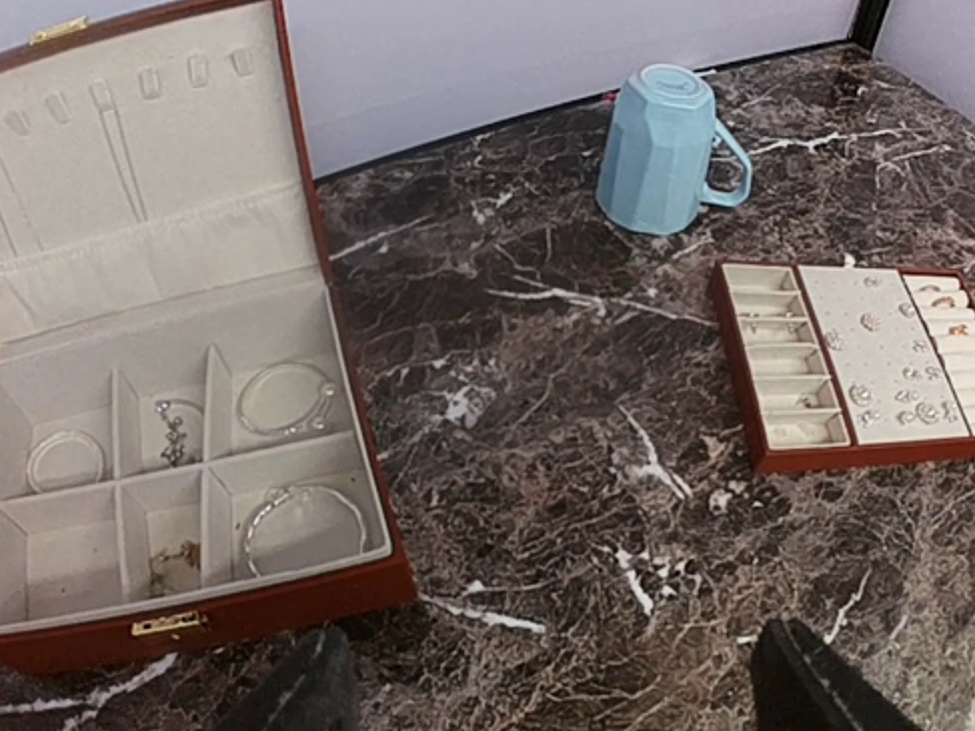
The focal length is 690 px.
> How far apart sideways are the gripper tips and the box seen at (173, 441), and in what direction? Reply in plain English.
Laterally, the box seen at (173, 441) lies away from the gripper tips by 22.3 cm left.
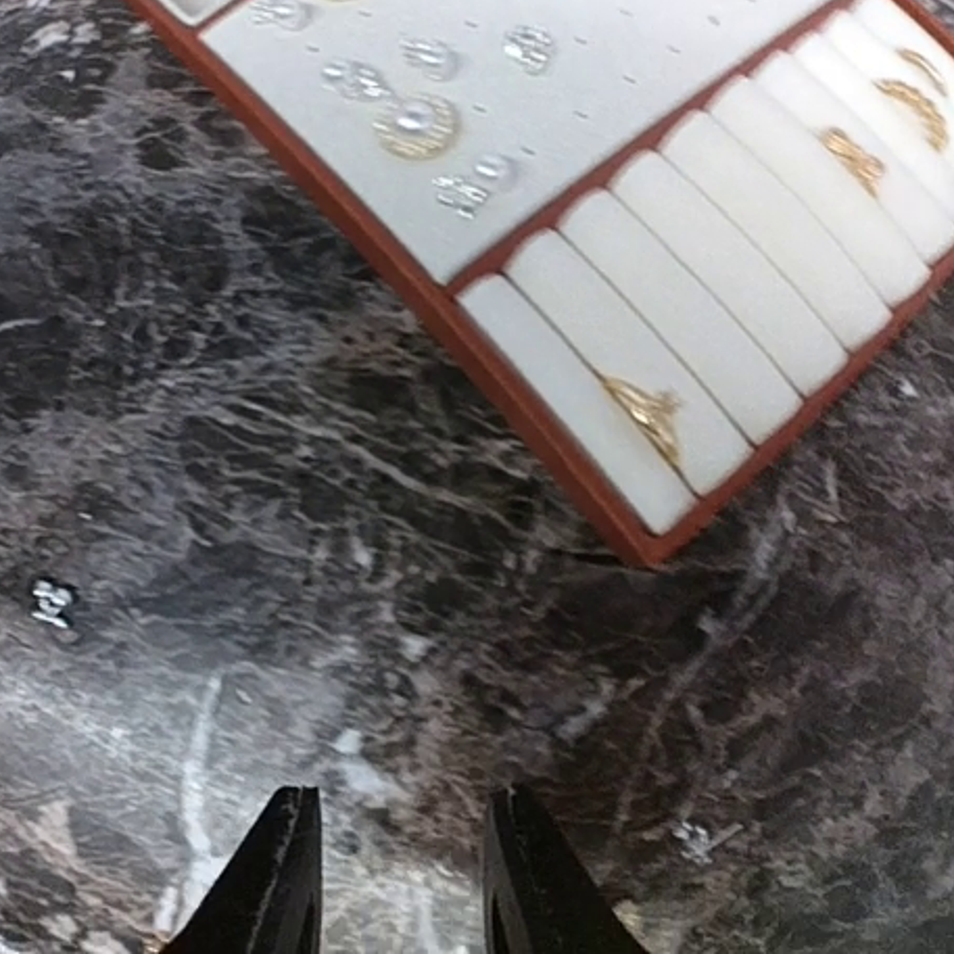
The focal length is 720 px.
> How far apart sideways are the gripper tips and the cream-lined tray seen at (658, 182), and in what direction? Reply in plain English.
Laterally, the cream-lined tray seen at (658, 182) lies away from the gripper tips by 4.9 cm right.
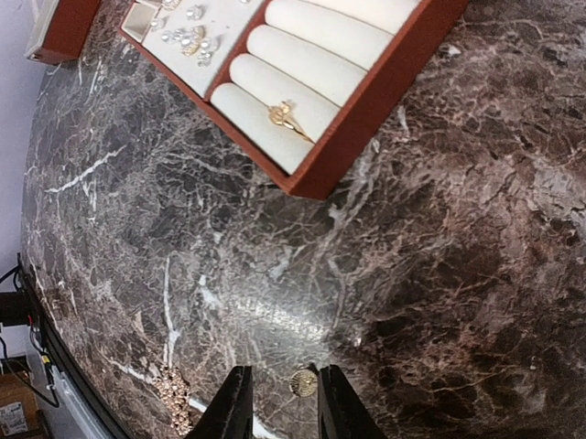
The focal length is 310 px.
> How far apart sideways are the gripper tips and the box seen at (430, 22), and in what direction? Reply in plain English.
Laterally, the box seen at (430, 22) lies away from the gripper tips by 4.4 cm right.
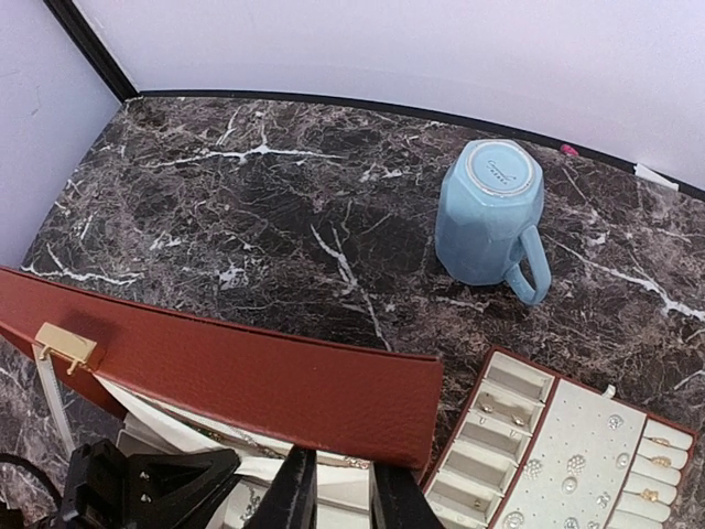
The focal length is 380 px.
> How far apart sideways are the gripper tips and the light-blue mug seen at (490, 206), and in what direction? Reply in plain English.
Laterally, the light-blue mug seen at (490, 206) lies away from the gripper tips by 9.3 cm right.
